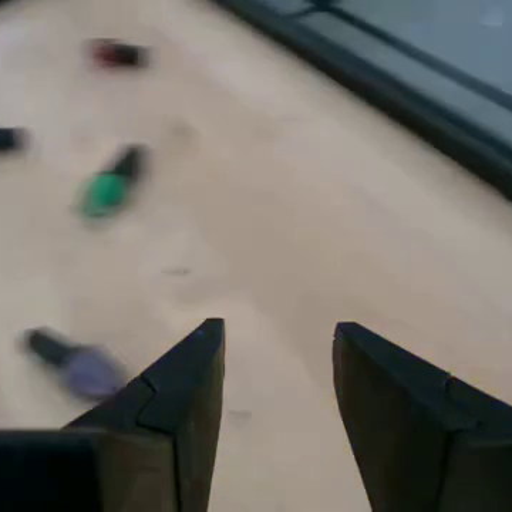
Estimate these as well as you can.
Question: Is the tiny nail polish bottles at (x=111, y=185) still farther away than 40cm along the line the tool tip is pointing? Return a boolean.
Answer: false

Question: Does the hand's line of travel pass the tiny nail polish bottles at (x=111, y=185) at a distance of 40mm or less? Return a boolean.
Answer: false

